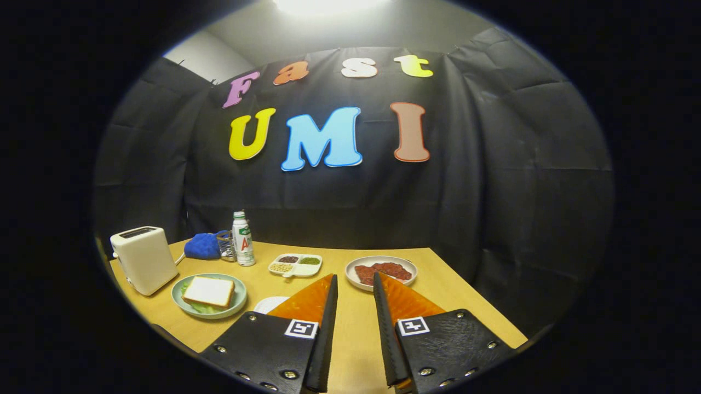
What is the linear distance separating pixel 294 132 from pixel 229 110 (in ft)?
2.02

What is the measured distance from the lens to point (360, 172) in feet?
2.16

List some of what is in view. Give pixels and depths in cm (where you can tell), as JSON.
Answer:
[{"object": "toaster", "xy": [144, 259]}, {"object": "pale plate", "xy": [237, 299], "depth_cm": 26.7}, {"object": "small white plate", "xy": [268, 303], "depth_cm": 28.1}, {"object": "wooden table", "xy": [449, 284], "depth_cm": 36.5}, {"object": "bottle", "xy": [243, 239], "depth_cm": 47.4}, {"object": "blue cloth", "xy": [202, 246]}]

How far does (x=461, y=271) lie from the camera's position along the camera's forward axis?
0.59 meters

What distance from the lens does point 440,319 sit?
0.199 ft

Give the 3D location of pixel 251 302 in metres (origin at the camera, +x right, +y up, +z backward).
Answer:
(-0.226, -0.249, -0.287)

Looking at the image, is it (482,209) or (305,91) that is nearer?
(482,209)

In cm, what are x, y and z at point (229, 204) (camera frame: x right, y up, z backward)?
(-64.1, -0.2, -76.1)

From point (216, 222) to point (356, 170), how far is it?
83.2 cm

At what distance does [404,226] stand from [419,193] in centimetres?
15.2

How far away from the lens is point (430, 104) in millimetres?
614

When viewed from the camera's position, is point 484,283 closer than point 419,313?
No

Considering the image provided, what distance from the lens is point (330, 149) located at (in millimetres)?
664

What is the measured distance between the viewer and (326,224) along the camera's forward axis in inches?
27.30

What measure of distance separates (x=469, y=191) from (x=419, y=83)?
0.61 meters

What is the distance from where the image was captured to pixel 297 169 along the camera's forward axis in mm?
692

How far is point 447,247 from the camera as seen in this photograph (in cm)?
63.4
